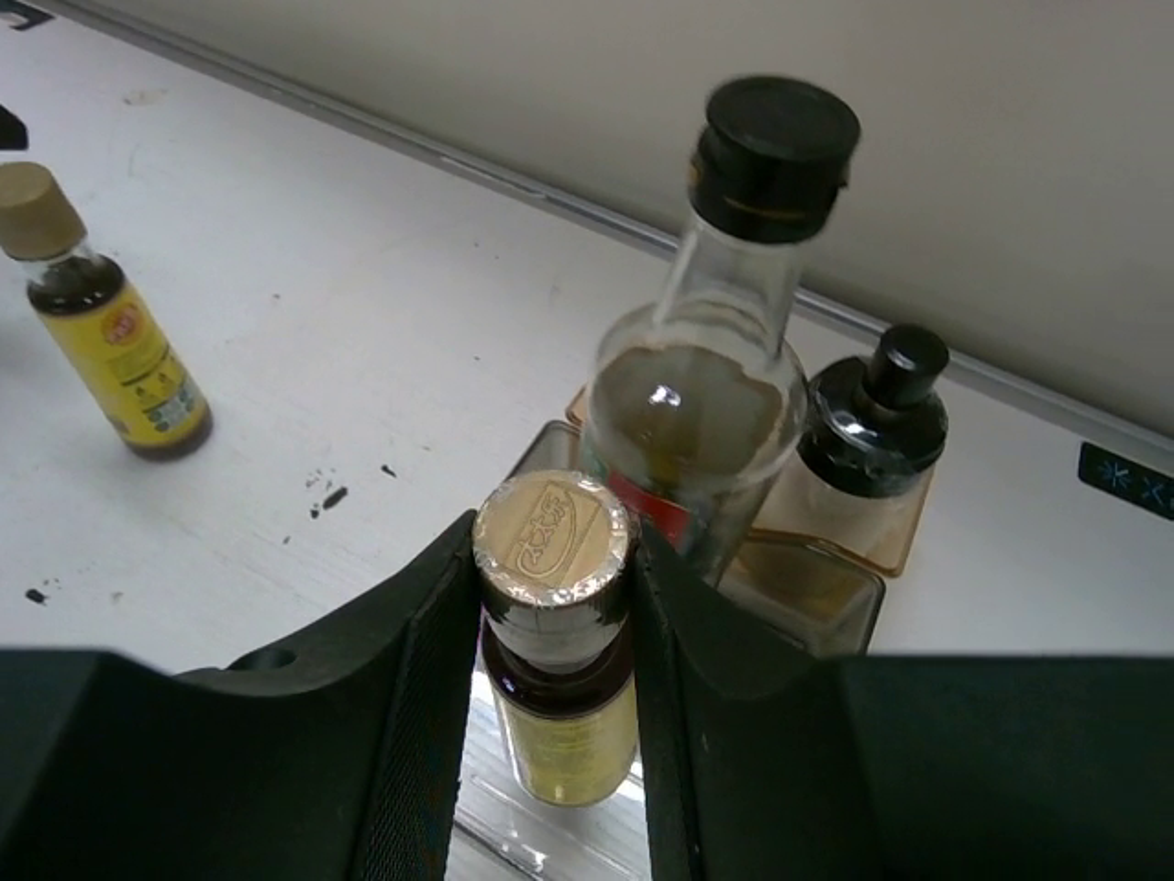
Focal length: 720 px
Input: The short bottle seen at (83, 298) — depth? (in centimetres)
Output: Somewhere near 29.2 cm.
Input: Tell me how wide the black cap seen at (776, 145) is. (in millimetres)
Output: Around 30 mm across.
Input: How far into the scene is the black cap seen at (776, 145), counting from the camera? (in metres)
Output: 0.136 m, roughly.
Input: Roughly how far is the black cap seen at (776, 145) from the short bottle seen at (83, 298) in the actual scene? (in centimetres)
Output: Straight line: 28.9 cm.
